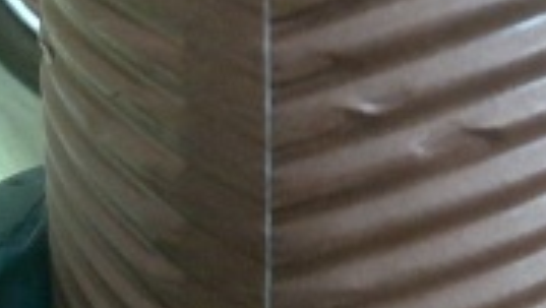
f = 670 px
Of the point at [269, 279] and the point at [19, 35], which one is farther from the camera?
I'd go with the point at [19, 35].
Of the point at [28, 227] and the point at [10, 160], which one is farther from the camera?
I'd go with the point at [10, 160].
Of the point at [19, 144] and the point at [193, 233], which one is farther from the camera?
I'd go with the point at [19, 144].
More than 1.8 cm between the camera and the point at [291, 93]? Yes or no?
Yes.
